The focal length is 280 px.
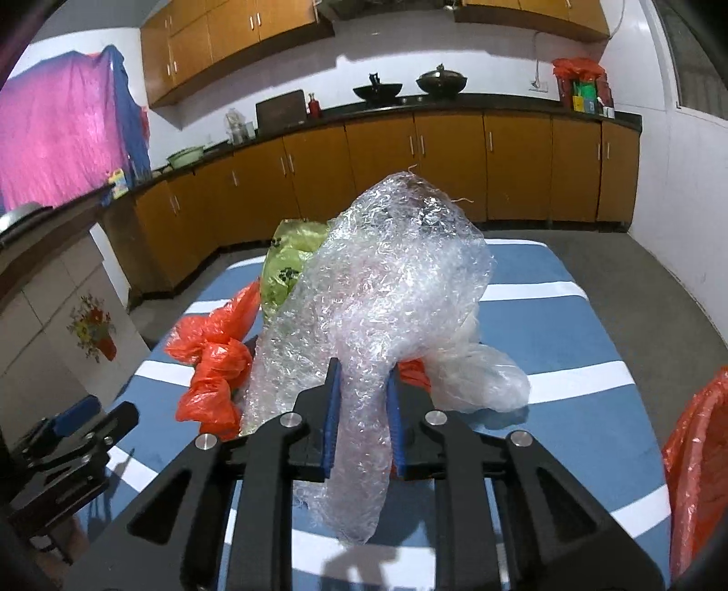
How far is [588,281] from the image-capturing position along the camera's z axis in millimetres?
993

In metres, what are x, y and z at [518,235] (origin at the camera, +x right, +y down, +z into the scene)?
(0.891, -0.350, 1.424)

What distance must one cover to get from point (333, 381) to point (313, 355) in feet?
0.142

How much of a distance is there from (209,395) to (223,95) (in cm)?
255.8

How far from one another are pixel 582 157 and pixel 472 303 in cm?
174.5

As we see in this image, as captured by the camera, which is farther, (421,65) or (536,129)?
(421,65)

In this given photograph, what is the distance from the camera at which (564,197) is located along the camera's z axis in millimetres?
1277

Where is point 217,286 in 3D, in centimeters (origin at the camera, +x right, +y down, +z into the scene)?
(-24.5, -1.7, 42.4)

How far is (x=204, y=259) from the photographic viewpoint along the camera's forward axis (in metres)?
1.763

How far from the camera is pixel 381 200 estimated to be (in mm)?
151

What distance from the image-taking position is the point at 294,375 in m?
0.143

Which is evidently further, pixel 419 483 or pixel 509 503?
pixel 419 483

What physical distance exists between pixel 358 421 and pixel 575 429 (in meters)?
0.165

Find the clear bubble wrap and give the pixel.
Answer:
[387, 291]

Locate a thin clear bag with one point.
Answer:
[487, 378]

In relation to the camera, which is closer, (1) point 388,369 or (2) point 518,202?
(1) point 388,369

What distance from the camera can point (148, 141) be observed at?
1515mm

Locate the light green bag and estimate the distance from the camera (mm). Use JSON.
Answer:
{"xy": [291, 264], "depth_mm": 215}

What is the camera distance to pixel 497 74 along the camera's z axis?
1323 mm

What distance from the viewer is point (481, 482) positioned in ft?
0.161

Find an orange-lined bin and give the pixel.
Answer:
[696, 459]
